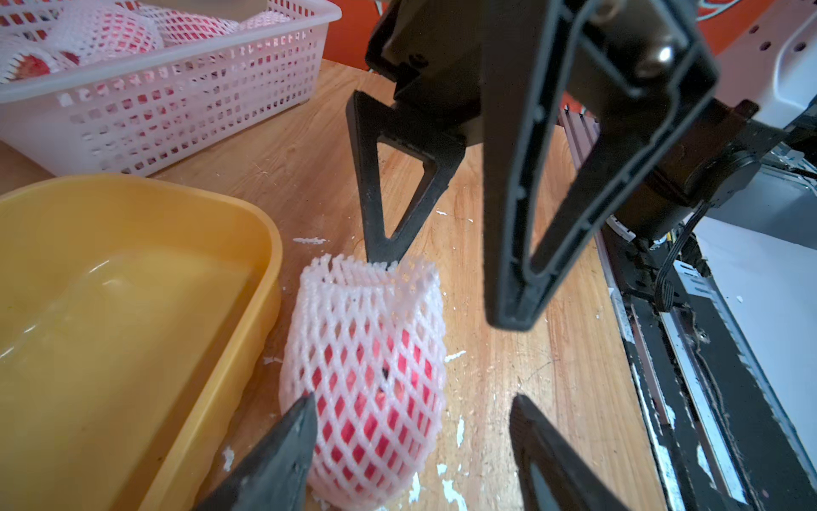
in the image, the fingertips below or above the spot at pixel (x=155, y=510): Above
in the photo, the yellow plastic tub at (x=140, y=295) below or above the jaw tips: Above
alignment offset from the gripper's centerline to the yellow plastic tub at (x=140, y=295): 0.191 m to the left, 0.031 m down
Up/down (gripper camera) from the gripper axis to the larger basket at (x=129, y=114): Up
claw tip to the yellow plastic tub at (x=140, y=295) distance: 0.219 m
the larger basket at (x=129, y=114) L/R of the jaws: Left
